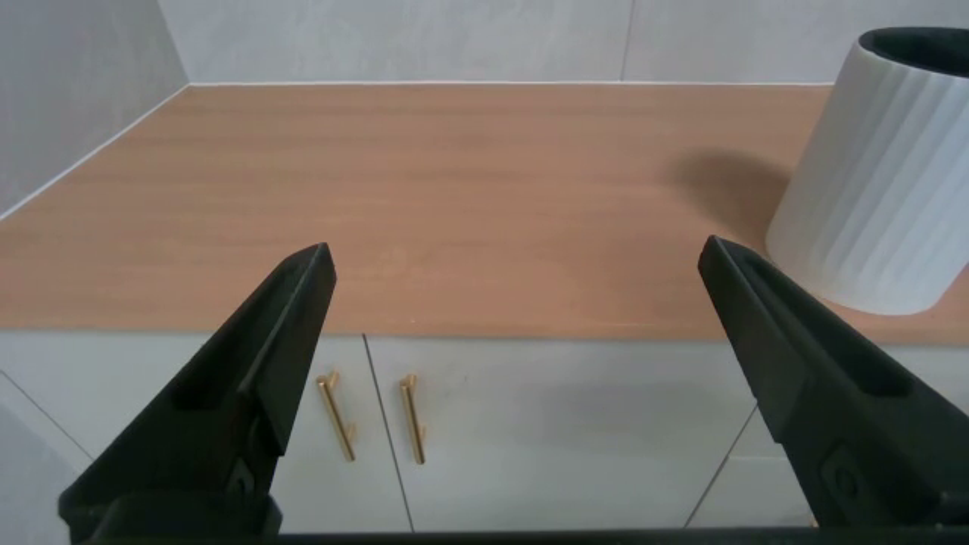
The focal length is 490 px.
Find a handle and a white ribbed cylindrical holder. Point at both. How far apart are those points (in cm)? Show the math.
Handle: at (327, 380), depth: about 46.4 cm
White ribbed cylindrical holder: at (869, 226), depth: about 37.9 cm
Offset in the image plane: about 47.2 cm
Depth offset = 46.4 - 37.9 = 8.5 cm
Total distance = sqrt(offset in the image plane^2 + depth offset^2) = sqrt(47.2^2 + 8.5^2) = 48.0 cm
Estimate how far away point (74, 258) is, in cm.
48.9
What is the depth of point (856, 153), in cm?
36.8
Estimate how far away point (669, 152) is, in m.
0.66
